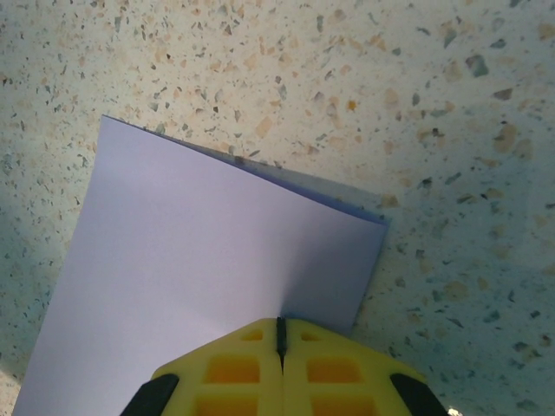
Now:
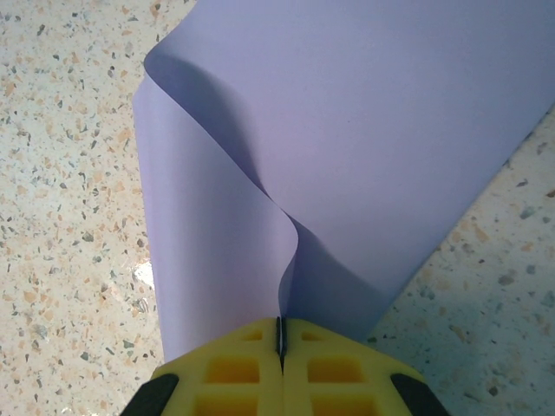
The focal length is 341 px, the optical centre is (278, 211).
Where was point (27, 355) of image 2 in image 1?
out of view
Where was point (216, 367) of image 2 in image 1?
on the gripper
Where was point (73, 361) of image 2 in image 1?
out of view
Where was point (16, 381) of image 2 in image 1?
out of view
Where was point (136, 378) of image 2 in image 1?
out of view
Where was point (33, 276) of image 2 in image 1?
out of view
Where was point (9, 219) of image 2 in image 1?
out of view
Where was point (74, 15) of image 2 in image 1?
[14, 346]
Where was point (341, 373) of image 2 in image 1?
on the gripper
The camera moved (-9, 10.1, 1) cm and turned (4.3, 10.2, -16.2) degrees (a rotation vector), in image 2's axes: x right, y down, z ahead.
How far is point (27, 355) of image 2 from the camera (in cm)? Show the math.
In image 1: out of view, so can't triangulate
Estimated depth: about 11.9 cm
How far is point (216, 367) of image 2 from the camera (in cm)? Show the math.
In image 1: it moves with the camera, so can't triangulate
Estimated depth: about 6.9 cm
